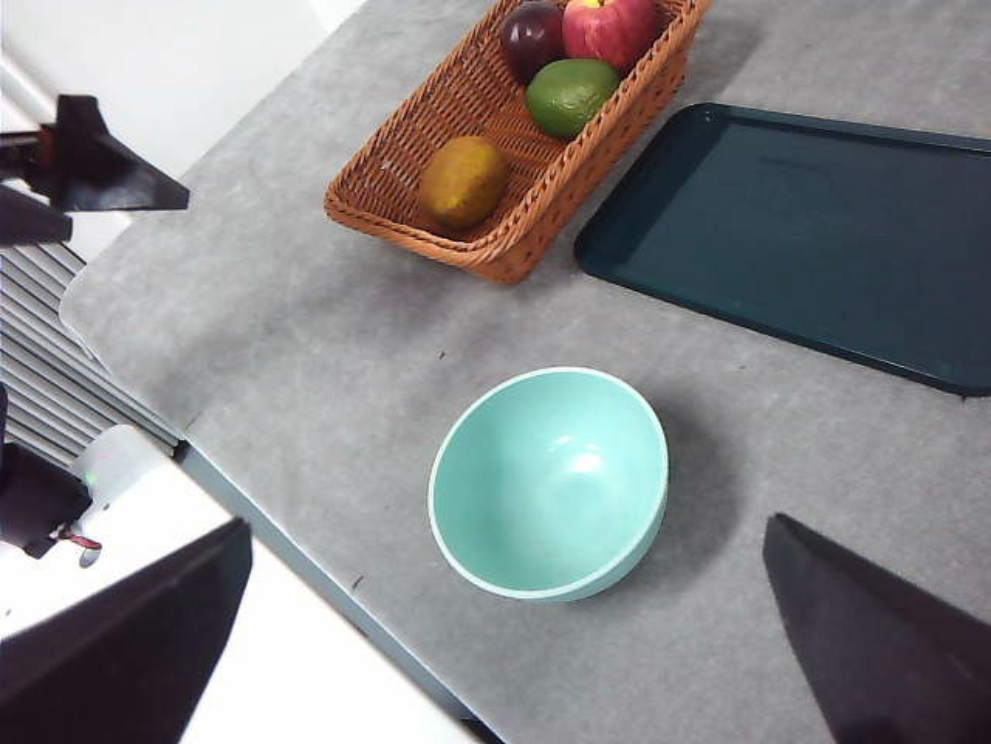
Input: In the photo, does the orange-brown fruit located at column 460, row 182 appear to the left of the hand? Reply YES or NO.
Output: YES
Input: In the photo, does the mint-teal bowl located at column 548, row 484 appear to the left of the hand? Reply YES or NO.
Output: NO
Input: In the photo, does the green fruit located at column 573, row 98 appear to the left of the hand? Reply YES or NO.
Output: NO
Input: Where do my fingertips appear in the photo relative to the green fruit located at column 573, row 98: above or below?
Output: below
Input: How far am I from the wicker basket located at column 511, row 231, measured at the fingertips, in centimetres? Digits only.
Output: 32.4
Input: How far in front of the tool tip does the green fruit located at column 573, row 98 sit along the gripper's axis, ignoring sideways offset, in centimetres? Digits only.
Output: 42.4
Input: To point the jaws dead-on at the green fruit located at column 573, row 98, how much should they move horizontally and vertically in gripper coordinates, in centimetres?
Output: 4.6 to the right, 7.2 up
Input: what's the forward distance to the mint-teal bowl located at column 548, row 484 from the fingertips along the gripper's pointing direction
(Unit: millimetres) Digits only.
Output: 235
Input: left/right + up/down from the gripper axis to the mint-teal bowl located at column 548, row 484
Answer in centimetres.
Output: 2.2 to the right, 12.8 down
